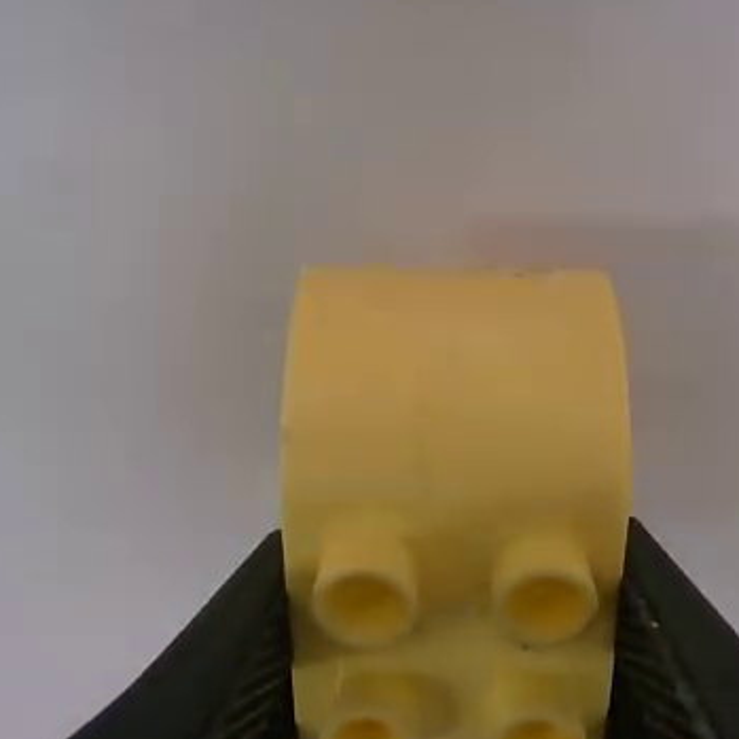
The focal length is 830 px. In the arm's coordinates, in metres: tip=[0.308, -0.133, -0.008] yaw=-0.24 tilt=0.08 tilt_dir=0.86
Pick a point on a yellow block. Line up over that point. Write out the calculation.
Yellow block: at (456, 413)
Spot straight below the gripper: (452, 570)
Gap right in the image ≈ 0.001 m
Gap up in the image ≈ 0.025 m
Image right, in the arm's axes = (cos(yaw), sin(yaw)) = (cos(-0.24), sin(-0.24)) = (0.971, -0.238)
Image up, in the arm's axes = (-sin(yaw), cos(yaw)) = (0.238, 0.971)
Move = gap right * image right + gap up * image up = 0.001 * (0.971, -0.238) + 0.025 * (0.238, 0.971) = (0.007, 0.024) m
New position = tip + move = (0.308, -0.133) + (0.007, 0.024) = (0.315, -0.109) m
Length of the move = sqrt(0.007^2 + 0.024^2) = 0.025 m
Lined up to begin with (within 0.02 m)? 0.025 >= 0.02, so no
